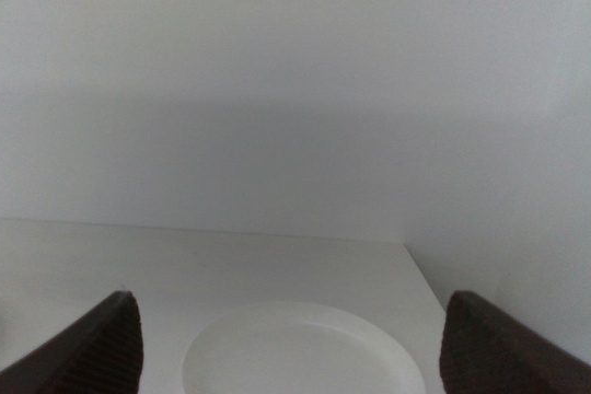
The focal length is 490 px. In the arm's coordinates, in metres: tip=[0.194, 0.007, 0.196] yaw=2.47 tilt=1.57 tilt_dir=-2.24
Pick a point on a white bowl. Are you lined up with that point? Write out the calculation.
White bowl: at (302, 352)
Going straight down, the gripper lands: below the picture
Offset right in the picture ≈ 0.046 m
Offset up in the picture ≈ 0.257 m
Picture right, in the arm's axes = (cos(yaw), sin(yaw)) = (cos(2.47), sin(2.47)) = (-0.783, 0.622)
Picture up, in the arm's axes = (-sin(yaw), cos(yaw)) = (-0.622, -0.783)
Move = offset right × picture right + offset up × picture up = 0.046 × (-0.783, 0.622) + 0.257 × (-0.622, -0.783) = (-0.196, -0.173) m
Target = tip + move = (0.194, 0.007) + (-0.196, -0.173) = (-0.002, -0.166) m
Length of the move = √((-0.196)² + (-0.173)²) = 0.261 m
Lined up (within 0.02 m)? 0.261 ≥ 0.02, so no
